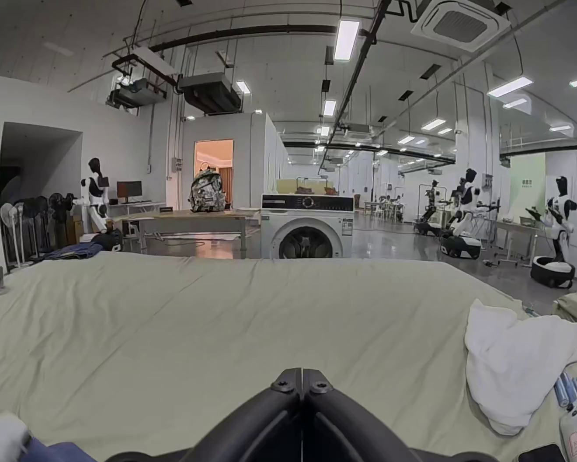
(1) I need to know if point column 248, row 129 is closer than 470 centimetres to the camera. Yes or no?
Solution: no
